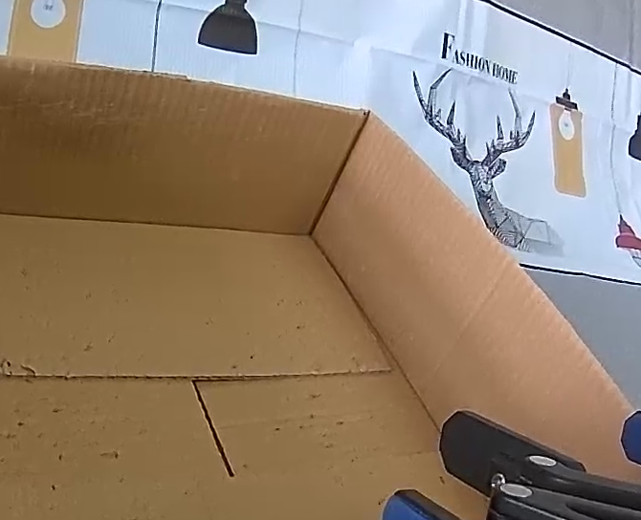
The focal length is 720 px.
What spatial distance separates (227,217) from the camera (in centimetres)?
47.9

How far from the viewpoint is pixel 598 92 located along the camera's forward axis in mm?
889

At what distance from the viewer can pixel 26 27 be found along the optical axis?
547 millimetres

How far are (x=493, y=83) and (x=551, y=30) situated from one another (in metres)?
0.131

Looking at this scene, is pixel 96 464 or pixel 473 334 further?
pixel 473 334

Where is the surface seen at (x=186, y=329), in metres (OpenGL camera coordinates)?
(-0.074, -0.038, -0.389)

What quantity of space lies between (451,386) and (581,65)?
2.074 ft

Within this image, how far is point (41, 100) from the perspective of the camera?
369 millimetres

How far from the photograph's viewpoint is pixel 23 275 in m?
0.368

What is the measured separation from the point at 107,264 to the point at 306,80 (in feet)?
1.140

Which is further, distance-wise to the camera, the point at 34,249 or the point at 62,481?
the point at 34,249

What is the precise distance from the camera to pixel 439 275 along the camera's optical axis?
413mm

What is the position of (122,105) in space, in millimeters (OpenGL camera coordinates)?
(-111, 90, -392)

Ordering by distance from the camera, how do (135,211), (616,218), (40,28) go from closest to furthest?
(135,211) < (40,28) < (616,218)

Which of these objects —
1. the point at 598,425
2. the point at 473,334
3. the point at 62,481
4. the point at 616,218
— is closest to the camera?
the point at 62,481

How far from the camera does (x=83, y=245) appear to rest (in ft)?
1.355

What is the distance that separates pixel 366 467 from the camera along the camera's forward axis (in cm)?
34.9

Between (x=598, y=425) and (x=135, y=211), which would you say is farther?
(x=135, y=211)

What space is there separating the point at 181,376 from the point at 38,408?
8.0cm

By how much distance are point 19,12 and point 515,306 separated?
0.457 metres

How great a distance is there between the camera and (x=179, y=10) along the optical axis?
2.013ft

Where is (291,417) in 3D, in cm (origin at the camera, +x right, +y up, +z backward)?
(-1.4, -8.2, -36.8)

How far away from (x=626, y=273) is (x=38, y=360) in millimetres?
716
